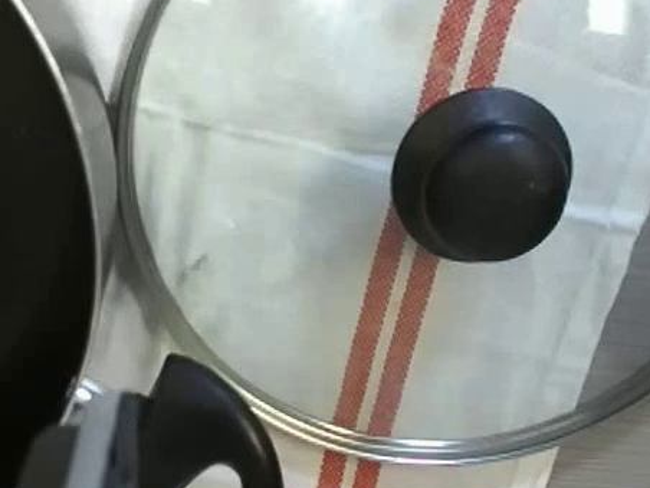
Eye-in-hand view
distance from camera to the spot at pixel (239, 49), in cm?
The camera is 37.4 centimeters from the spot at pixel (239, 49).

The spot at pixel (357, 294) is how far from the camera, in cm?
Close to 40.6 centimeters.

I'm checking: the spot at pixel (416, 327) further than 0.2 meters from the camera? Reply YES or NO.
YES

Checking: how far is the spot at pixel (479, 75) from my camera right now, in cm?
Its depth is about 38.4 centimeters.

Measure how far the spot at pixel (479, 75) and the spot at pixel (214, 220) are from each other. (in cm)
That's roughly 10.8 centimeters.

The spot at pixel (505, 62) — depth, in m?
That's 0.383 meters.

